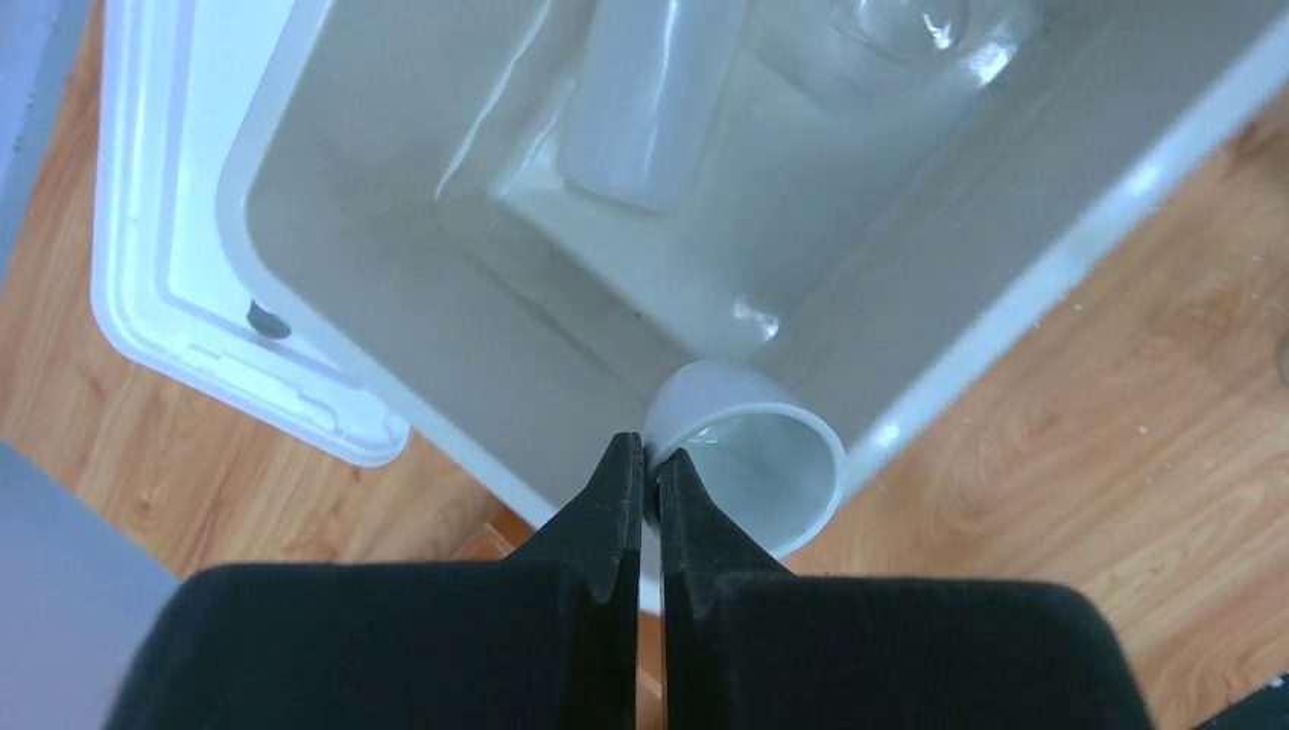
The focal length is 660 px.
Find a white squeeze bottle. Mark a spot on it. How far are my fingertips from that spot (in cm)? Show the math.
Where the fingertips would meet: at (653, 453), depth ≈ 14.9 cm
White squeeze bottle: at (660, 44), depth ≈ 26.5 cm
Ahead = object depth - fingertip depth = 26.5 - 14.9 = 11.6 cm
Right of the fingertips ≈ 0.2 cm
Down from the fingertips ≈ -15.1 cm
Straight-line distance = √(ahead² + right² + down²) = √(11.6² + 0.2² + (-15.1)²) = 19.0 cm
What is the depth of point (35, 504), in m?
0.49
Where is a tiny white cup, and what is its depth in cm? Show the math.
Location: (763, 447)
Edges: (659, 389), (835, 512)
Size in pixels = √((835 - 659)² + (512 - 389)²) = 215 px
Physical size ≈ 4.8 cm
Distance = focal length · physical size / size in pixels = 660 · 4.8 / 215 = 14.7 cm
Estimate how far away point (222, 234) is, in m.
0.21
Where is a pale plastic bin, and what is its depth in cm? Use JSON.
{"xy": [902, 213], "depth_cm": 29.0}
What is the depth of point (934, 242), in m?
0.24
